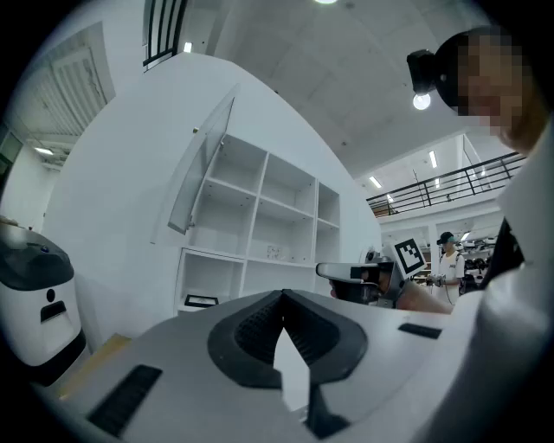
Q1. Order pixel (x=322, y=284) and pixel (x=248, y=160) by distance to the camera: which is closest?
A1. pixel (x=248, y=160)

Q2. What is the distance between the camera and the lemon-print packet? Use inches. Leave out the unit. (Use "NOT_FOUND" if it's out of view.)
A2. NOT_FOUND

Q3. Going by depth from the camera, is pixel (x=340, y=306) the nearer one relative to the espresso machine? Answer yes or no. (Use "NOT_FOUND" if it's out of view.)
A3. NOT_FOUND

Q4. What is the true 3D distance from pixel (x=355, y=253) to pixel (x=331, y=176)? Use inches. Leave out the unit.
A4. 38.2

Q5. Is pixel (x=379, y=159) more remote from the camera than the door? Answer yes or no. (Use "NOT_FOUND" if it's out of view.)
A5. yes

